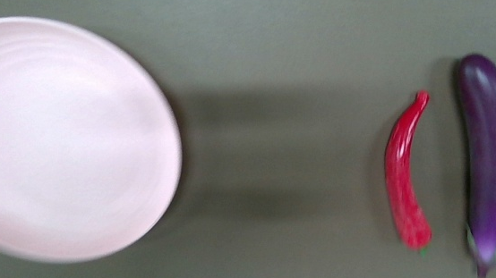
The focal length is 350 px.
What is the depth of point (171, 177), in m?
0.292
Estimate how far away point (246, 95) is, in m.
0.304
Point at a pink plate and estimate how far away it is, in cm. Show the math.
Position in the image: (86, 155)
Edges: (84, 29), (84, 260)
Size in the image = 260 − 29 = 231 px
Physical size ≈ 19.1 cm
Distance from the camera = focal length × physical size / size in the image = 350 × 19.1 / 231 = 28.9 cm
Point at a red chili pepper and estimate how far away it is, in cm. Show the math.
Position in the image: (412, 224)
Edges: (407, 109), (408, 247)
Size in the image = √((408 − 407)² + (247 − 109)²) = 138 px
Physical size ≈ 14.1 cm
Distance from the camera = focal length × physical size / size in the image = 350 × 14.1 / 138 = 35.8 cm
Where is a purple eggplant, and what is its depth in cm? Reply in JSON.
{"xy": [483, 89], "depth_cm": 29.8}
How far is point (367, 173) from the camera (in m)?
0.344
